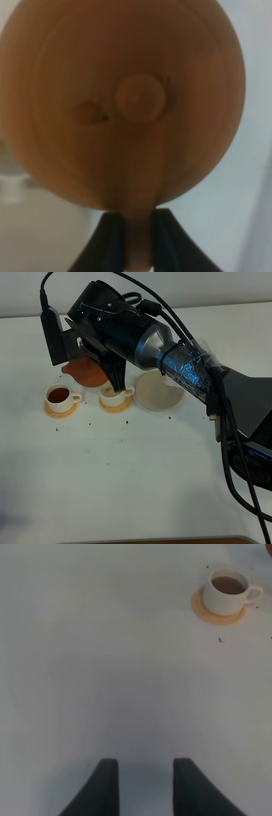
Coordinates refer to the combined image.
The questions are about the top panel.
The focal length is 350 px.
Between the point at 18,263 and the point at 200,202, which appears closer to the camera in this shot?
the point at 18,263

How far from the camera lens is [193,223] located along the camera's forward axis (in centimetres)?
35.0

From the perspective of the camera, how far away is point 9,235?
24.2 centimetres

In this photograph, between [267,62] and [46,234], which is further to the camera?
[267,62]

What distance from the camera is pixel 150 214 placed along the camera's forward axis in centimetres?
11.1

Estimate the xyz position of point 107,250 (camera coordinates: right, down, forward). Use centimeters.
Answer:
(-0.7, 2.9, 8.9)

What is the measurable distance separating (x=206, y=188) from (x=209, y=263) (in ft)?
0.868

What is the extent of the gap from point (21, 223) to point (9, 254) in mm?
25

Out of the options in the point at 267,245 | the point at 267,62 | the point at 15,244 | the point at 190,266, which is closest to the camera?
the point at 190,266

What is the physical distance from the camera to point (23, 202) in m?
0.236

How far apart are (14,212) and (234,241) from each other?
259mm

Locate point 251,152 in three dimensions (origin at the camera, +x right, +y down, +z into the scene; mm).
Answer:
(118, 17, 366)

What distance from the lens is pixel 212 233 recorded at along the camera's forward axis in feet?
1.223

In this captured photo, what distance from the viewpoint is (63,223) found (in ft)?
0.857

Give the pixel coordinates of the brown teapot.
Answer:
(122, 102)

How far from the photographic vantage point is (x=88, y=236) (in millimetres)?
282

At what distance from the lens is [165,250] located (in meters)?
0.090

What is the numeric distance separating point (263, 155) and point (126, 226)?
305 mm
